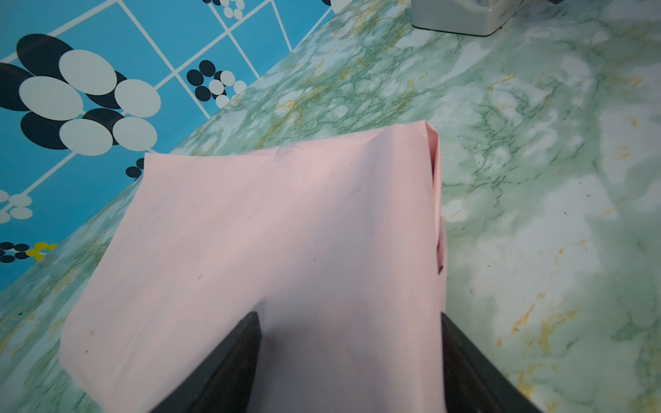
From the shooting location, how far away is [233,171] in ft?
0.49

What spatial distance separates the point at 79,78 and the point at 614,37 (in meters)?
0.62

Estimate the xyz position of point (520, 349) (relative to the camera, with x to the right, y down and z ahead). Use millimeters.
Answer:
(90, 76, 119)

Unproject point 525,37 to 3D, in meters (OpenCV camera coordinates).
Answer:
(0.181, -0.145, 0.233)

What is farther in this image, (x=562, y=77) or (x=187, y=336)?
(x=562, y=77)

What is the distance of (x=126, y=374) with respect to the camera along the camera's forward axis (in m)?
0.11

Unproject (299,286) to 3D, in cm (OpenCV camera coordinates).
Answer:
(-1.9, 3.8, 9.8)

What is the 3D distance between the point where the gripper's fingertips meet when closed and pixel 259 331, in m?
0.04

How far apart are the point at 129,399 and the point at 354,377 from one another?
0.349 feet

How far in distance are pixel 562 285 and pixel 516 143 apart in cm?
9.9

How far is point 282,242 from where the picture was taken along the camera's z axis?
0.375 ft

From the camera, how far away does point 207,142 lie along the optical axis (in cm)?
36.1

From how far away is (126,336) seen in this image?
117mm

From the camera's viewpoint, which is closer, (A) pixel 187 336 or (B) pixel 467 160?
(A) pixel 187 336

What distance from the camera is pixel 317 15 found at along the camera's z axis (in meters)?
0.47

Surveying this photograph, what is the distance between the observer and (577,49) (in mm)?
203

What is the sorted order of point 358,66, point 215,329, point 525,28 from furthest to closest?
point 358,66, point 525,28, point 215,329

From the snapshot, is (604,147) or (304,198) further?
(604,147)

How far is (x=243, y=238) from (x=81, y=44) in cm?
41.6

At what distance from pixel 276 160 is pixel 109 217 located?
377 mm

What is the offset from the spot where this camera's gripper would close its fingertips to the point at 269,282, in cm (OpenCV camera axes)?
(-3.4, -1.2, 1.2)

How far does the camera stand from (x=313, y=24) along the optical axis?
1.541 feet

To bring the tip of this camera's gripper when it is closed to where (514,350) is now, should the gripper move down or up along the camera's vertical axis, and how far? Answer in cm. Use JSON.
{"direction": "down", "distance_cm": 2.6}

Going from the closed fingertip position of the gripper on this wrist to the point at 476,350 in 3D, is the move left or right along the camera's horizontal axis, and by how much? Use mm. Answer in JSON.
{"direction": "right", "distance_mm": 43}

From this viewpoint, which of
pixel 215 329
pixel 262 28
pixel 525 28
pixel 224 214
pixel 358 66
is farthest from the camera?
pixel 262 28

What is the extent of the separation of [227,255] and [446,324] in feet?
0.35

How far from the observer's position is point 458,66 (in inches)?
9.68
